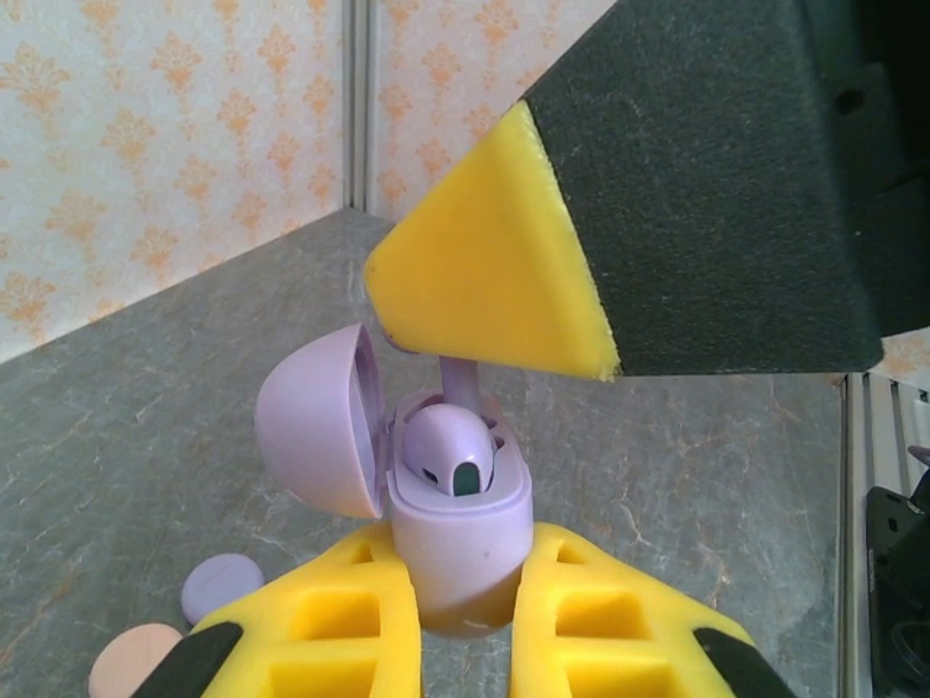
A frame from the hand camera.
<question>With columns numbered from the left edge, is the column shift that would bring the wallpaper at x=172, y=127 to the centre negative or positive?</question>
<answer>positive</answer>
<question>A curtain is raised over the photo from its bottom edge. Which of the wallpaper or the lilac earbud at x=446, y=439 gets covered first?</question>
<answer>the lilac earbud</answer>
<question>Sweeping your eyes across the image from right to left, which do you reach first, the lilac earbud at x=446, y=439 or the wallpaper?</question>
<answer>the lilac earbud</answer>
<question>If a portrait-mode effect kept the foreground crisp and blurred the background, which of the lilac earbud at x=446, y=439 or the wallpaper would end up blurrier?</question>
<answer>the wallpaper</answer>
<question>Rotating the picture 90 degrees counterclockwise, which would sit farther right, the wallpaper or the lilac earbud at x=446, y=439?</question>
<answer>the lilac earbud</answer>
